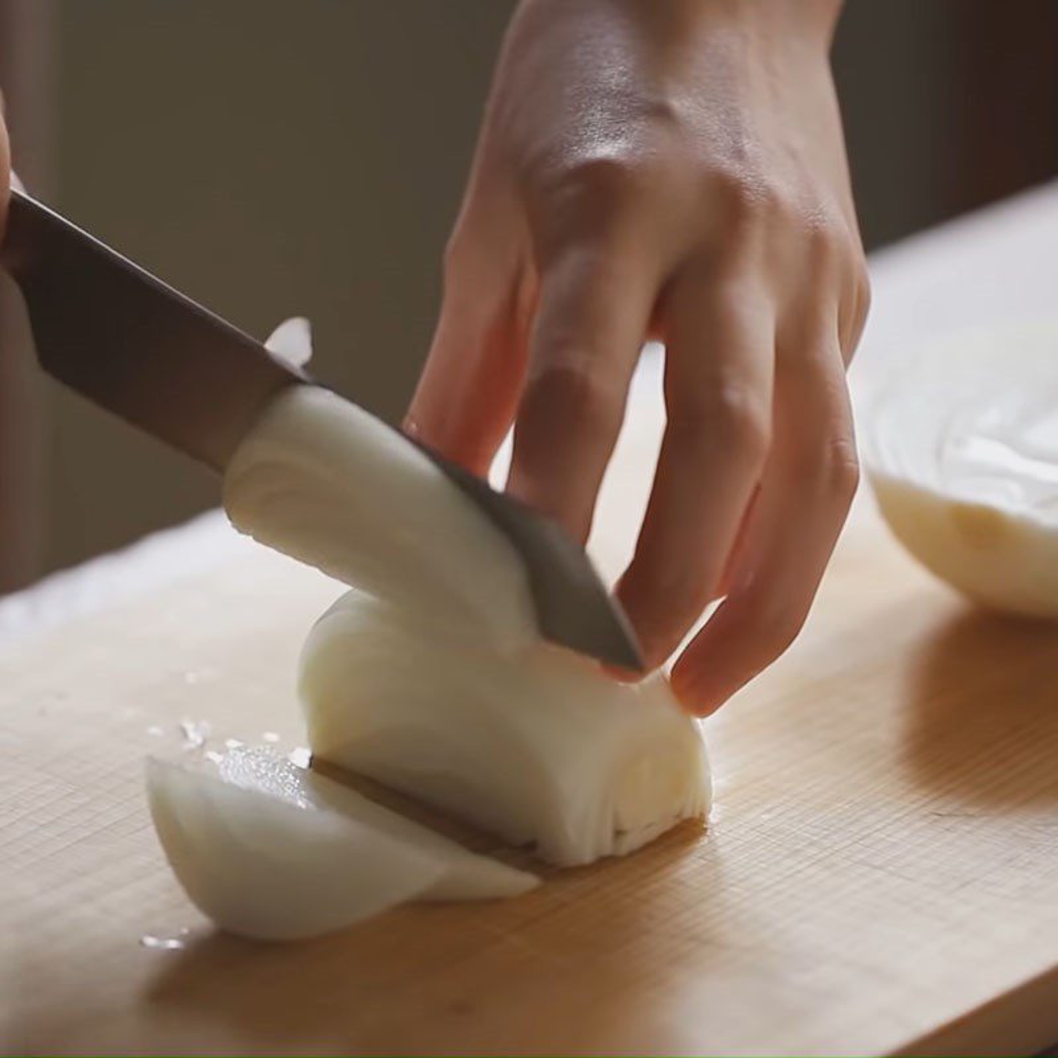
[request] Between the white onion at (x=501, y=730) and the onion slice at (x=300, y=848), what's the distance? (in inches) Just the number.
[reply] 1.7
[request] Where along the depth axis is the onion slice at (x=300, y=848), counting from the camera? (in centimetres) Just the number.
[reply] 51.1
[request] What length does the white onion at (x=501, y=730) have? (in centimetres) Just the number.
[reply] 7.5
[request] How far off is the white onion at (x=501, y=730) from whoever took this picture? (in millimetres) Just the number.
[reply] 533
